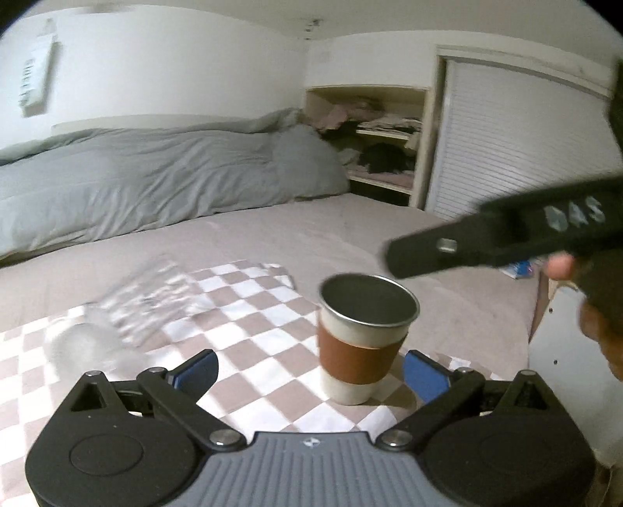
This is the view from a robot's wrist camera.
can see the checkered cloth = 1.
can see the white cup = 1.
